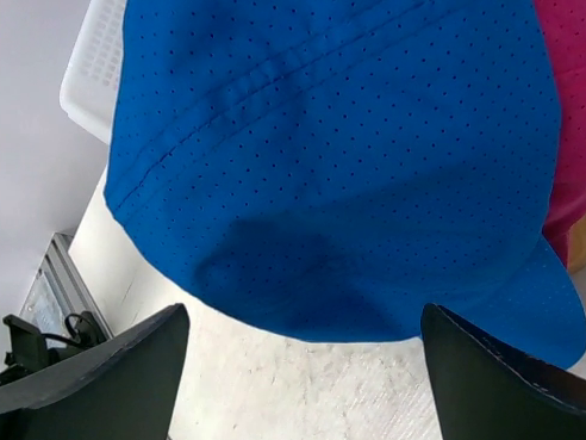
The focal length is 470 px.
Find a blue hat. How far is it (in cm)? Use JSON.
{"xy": [334, 155], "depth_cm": 12.5}
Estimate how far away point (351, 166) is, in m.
0.125
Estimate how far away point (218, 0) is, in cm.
11.7
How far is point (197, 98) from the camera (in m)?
0.122
